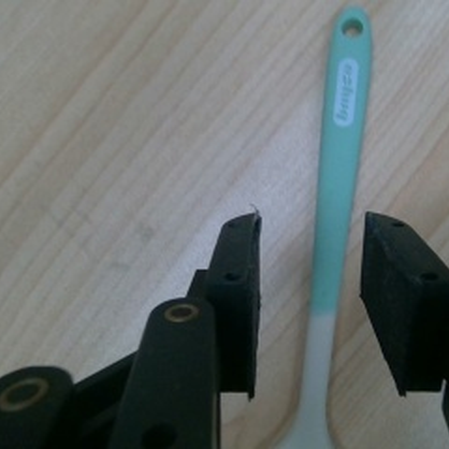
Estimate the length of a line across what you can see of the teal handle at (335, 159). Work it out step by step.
Actual size ≈ 1.3 cm
Edges: (321, 158), (358, 163)
Size in the image = sqrt((358 - 321)^2 + (163 - 158)^2) = 37 px
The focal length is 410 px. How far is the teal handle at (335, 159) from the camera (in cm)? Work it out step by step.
Distance = focal length * actual size / size in the image = 410 * 1.3 / 37 = 14.4 cm
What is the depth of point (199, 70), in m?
0.16
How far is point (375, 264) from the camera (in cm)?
9.4
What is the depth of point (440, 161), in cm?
14.3
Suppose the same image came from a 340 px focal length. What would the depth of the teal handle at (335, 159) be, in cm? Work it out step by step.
Distance = focal length * actual size / size in the image = 340 * 1.3 / 37 = 11.9 cm
